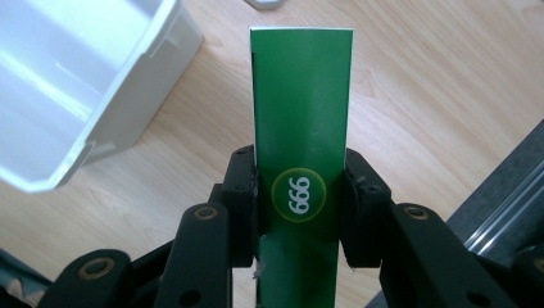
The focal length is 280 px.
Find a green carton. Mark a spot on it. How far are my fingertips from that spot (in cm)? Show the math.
Where the fingertips would meet: at (293, 170), depth: about 11.2 cm
Green carton: at (302, 128), depth: about 8.4 cm
Forward = object depth - fingertip depth = 8.4 - 11.2 = -2.8 cm
Right of the fingertips: about 0.0 cm
Down from the fingertips: about -1.4 cm
Total distance = sqrt(forward^2 + right^2 + down^2) = sqrt((-2.8)^2 + 0.0^2 + (-1.4)^2) = 3.1 cm
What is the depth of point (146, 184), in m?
0.320
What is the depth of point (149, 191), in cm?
32.2
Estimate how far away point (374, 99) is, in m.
0.309
